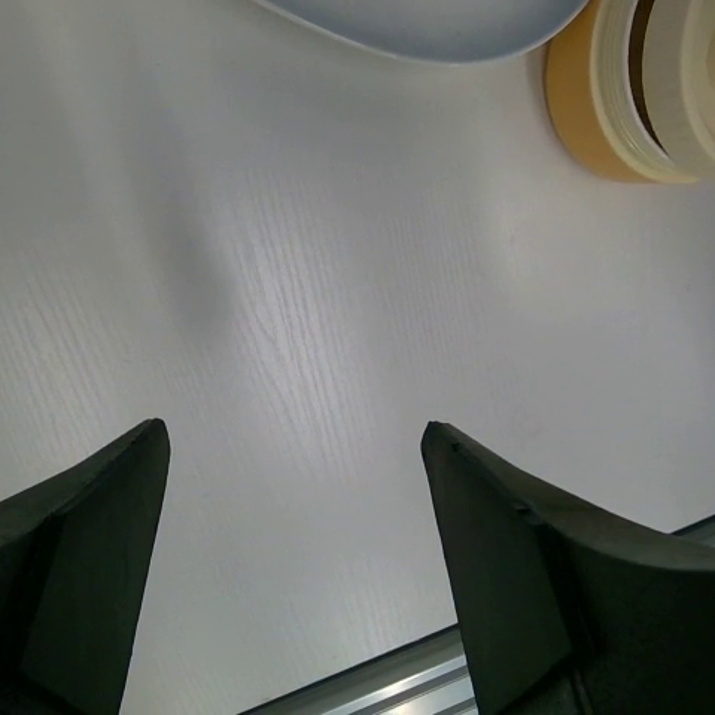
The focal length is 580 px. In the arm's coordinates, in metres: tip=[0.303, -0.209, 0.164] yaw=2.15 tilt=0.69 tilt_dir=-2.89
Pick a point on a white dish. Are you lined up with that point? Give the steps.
White dish: pixel (429, 30)
Spot straight below the gripper: (227, 335)
Error right in the picture ~ 0.093 m
Error up in the picture ~ 0.144 m
Picture right, in the arm's axes = (cos(yaw), sin(yaw)) = (cos(2.15), sin(2.15)) = (-0.547, 0.837)
Picture up, in the arm's axes = (-sin(yaw), cos(yaw)) = (-0.837, -0.547)
Move = error right * picture right + error up * picture up = 0.093 * (-0.547, 0.837) + 0.144 * (-0.837, -0.547) = (-0.171, -0.001) m
New position = tip + move = (0.303, -0.209) + (-0.171, -0.001) = (0.132, -0.210) m
Distance to move = sqrt((-0.171)**2 + (-0.001)**2) = 0.171 m
Lined up (within 0.02 m)? 0.171 >= 0.02, so no
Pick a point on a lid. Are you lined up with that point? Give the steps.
Lid: pixel (714, 51)
Spot straight below the gripper: (227, 335)
Error right in the picture ~ 0.199 m
Error up in the picture ~ 0.129 m
Picture right, in the arm's axes = (cos(yaw), sin(yaw)) = (cos(2.15), sin(2.15)) = (-0.547, 0.837)
Picture up, in the arm's axes = (-sin(yaw), cos(yaw)) = (-0.837, -0.547)
Move = error right * picture right + error up * picture up = 0.199 * (-0.547, 0.837) + 0.129 * (-0.837, -0.547) = (-0.217, 0.096) m
New position = tip + move = (0.303, -0.209) + (-0.217, 0.096) = (0.086, -0.113) m
Distance to move = sqrt((-0.217)**2 + 0.096**2) = 0.237 m
Lined up (within 0.02 m)? 0.237 >= 0.02, so no
